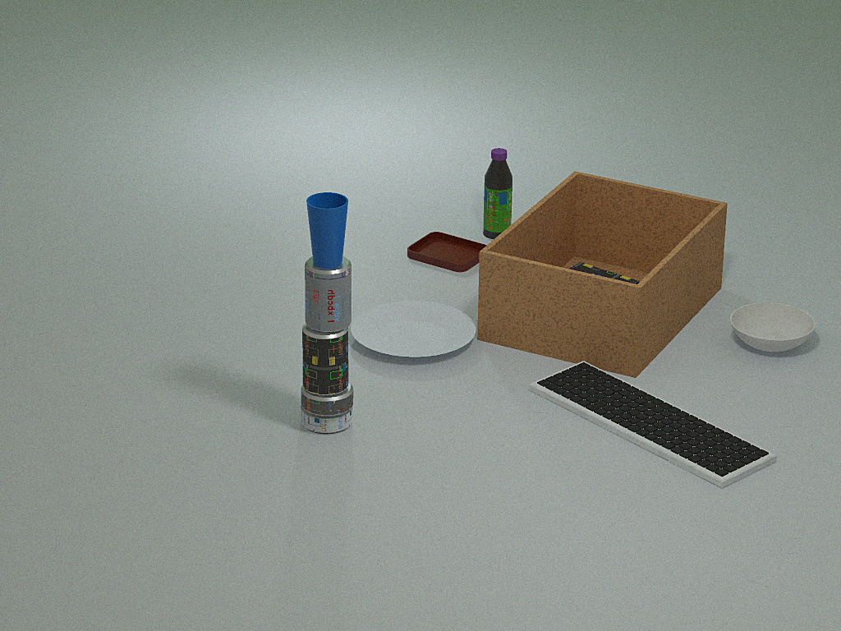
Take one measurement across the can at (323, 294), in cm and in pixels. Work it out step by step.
Real size ≈ 7.3 cm
Endpoints: (305, 294), (351, 294)
Size in pixels = 351 - 305 = 46 px
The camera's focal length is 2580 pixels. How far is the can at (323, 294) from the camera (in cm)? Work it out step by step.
Depth = focal length * real size / size in pixels = 2580 * 7.3 / 46 = 409.4 cm
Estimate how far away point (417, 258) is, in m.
4.792
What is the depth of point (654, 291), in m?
4.375
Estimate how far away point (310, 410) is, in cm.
417.7
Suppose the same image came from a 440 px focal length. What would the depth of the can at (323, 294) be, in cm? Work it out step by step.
Depth = focal length * real size / size in pixels = 440 * 7.3 / 46 = 69.8 cm
